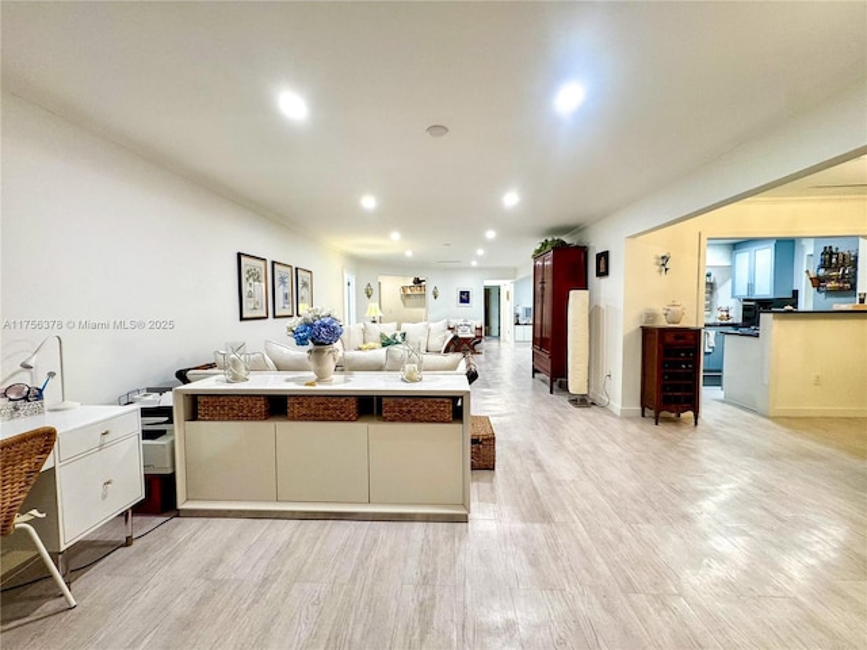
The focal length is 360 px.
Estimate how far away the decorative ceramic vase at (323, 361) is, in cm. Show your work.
Opposite edges: (323, 345), (323, 382)
Actual size: about 25.0 cm
Size in pixels = 382 - 345 = 37 px
Distance = focal length * actual size / size in pixels = 360 * 25.0 / 37 = 243.2 cm
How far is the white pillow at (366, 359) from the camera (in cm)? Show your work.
Opposite edges: (341, 361), (386, 359)
Actual size: about 36.9 cm
Size in pixels = sqrt((386 - 341)^2 + (361 - 359)^2) = 45 px
Distance = focal length * actual size / size in pixels = 360 * 36.9 / 45 = 295.2 cm
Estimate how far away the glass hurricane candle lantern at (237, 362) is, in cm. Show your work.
Opposite edges: (234, 342), (237, 382)
Actual size: about 27.3 cm
Size in pixels = sqrt((237 - 234)^2 + (382 - 342)^2) = 40 px
Distance = focal length * actual size / size in pixels = 360 * 27.3 / 40 = 245.7 cm
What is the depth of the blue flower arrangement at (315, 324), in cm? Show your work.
Opposite edges: (287, 328), (343, 328)
Actual size: about 37.6 cm
Size in pixels = 343 - 287 = 56 px
Distance = focal length * actual size / size in pixels = 360 * 37.6 / 56 = 241.7 cm
